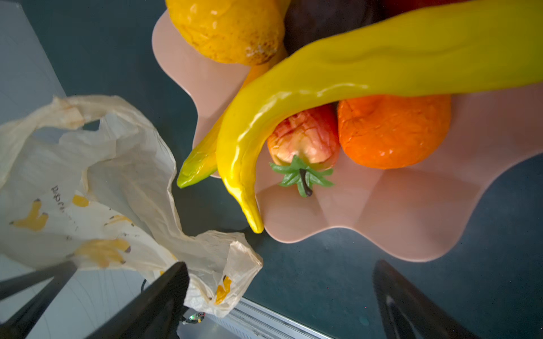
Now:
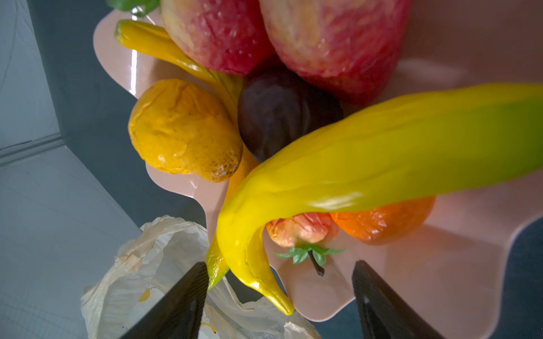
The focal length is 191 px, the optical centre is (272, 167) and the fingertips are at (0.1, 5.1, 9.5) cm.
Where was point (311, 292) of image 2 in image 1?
[288, 214]
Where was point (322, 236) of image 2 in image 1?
[324, 157]
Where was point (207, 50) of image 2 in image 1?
out of view
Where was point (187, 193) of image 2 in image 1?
[186, 86]
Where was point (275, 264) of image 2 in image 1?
[258, 185]
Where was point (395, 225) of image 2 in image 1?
[408, 149]
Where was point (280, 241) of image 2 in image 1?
[281, 153]
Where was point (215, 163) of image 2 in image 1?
[257, 35]
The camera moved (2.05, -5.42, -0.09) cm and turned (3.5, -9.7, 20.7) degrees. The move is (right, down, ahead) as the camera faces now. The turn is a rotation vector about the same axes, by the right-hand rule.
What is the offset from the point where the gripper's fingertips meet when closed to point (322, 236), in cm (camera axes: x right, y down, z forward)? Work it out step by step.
Match in image 1: (324, 157)
Lens distortion: small
Without the rotation = (324, 157) rotated by (-3.5, 9.7, -20.7) degrees = (354, 143)
Parallax in y = 143 − 236 = -93 px
Pixels from centre = 143 − 167 = -24 px
Depth = (focal length × move down − pixels from centre × move ahead) ÷ parallax = (191 × (-5.42) − (-24) × (-0.09)) ÷ (-93) = (-1035.22 − 2.16) ÷ (-93) = -1037.38 ÷ (-93) = 11.2 cm
Right of the camera ≈ 2.9 cm
Down from the camera ≈ 3.8 cm
From the fingertips = (right, down, depth) − fingertips = (2.9, 3.8, 11.2) − (0.1, 5.1, 9.5) = (2.8, -1.3, 1.7) cm
If I closed now, would that point be between the fingertips? no
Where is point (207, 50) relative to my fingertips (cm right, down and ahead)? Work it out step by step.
Match in image 1: out of view, so can't triangulate
Depth ≈ 8.2 cm
Right of the camera ≈ -2.8 cm
Down from the camera ≈ -4.7 cm
From the fingertips = (right, down, depth) − fingertips = (-2.8, -4.7, 8.2) − (0.1, 5.1, 9.5) = (-2.9, -9.8, -1.3) cm
If I closed now, would that point be between the fingertips? no
